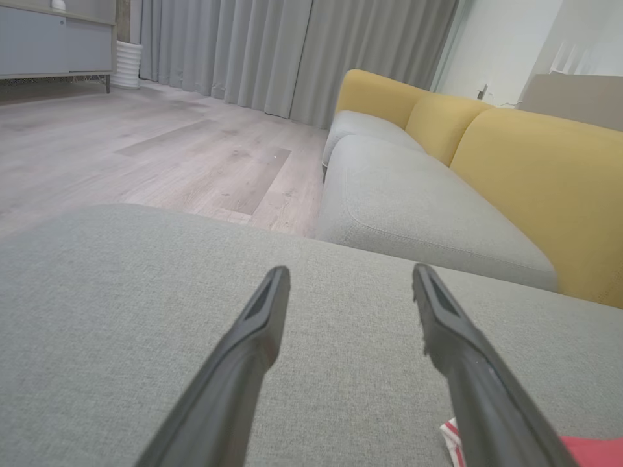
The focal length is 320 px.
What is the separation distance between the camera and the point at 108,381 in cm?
21.9

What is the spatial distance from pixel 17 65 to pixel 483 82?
111.34 inches

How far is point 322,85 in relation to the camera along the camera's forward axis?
3.568 meters

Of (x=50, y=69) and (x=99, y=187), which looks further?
(x=50, y=69)

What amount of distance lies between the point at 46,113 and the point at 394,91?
235.5 centimetres

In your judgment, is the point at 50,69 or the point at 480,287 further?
the point at 50,69

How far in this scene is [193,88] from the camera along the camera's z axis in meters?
3.715

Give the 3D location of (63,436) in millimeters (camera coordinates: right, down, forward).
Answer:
(-142, 117, 185)

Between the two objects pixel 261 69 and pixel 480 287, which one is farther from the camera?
pixel 261 69

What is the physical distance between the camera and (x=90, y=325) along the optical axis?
258mm

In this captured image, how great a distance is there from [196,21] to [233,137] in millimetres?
1921

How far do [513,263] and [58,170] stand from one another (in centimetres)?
159.7

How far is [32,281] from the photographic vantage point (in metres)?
0.295

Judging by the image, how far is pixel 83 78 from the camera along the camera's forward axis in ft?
9.186

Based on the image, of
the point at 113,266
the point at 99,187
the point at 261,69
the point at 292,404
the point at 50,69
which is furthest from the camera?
the point at 261,69

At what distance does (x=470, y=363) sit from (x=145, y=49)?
4.414m

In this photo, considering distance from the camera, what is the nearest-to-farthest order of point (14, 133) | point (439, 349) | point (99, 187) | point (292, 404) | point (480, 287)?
point (439, 349)
point (292, 404)
point (480, 287)
point (99, 187)
point (14, 133)

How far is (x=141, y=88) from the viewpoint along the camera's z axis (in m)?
3.148

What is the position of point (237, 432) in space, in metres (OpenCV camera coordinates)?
(-0.014, 0.039, 0.061)

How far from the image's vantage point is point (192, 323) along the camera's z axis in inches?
10.79

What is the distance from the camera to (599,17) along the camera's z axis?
1.427 m

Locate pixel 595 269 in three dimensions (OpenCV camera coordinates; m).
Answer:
(0.652, 0.081, 0.642)

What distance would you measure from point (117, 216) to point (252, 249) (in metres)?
0.179
